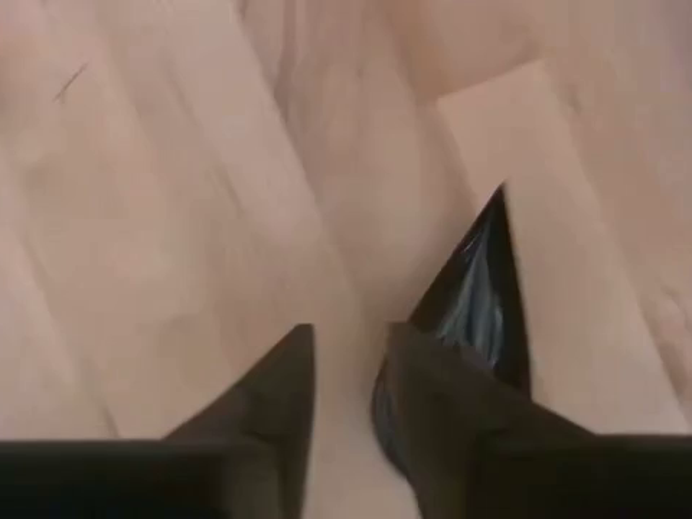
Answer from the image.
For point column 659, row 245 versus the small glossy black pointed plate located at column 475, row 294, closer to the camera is the small glossy black pointed plate located at column 475, row 294.
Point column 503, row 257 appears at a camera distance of 149 millimetres.
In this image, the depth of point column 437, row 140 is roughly 165 millimetres.
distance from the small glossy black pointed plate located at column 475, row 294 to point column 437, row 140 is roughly 56 millimetres
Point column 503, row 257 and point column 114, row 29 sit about 152 millimetres from each other.
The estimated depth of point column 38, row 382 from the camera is 151 millimetres.
